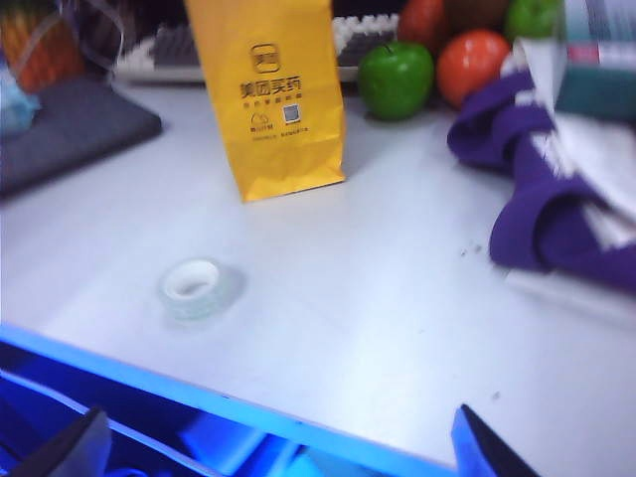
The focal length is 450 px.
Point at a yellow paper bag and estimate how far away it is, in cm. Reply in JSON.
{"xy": [265, 52], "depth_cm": 32.3}
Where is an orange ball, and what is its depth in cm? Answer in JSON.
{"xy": [469, 64], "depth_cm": 44.0}
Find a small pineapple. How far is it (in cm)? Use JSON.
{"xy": [54, 60], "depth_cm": 67.2}
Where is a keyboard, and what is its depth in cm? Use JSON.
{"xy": [164, 59], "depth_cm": 66.4}
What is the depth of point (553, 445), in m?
0.204
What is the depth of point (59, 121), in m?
0.550
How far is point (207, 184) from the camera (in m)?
0.435
